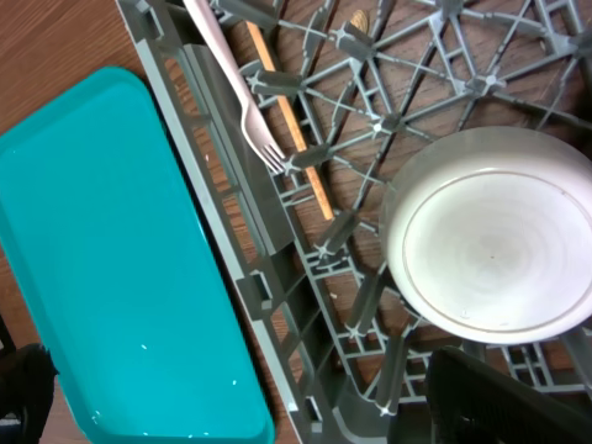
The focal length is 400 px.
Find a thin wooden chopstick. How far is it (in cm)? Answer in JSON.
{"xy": [255, 31], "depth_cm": 27.8}
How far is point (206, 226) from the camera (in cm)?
38.0
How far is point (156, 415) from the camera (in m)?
0.472
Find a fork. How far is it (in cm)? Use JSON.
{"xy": [258, 135], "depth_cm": 30.3}
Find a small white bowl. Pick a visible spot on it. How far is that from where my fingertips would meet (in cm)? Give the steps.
Where the fingertips would meet: at (239, 367), depth ≈ 9.5 cm
Small white bowl: at (502, 238), depth ≈ 18.7 cm
Ahead = object depth - fingertip depth = 18.7 - 9.5 = 9.2 cm
Right of the fingertips ≈ 12.4 cm
Down from the fingertips ≈ -2.6 cm
Distance = √(ahead² + right² + down²) = √(9.2² + 12.4² + (-2.6)²) = 15.7 cm
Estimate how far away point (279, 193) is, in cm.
31.8
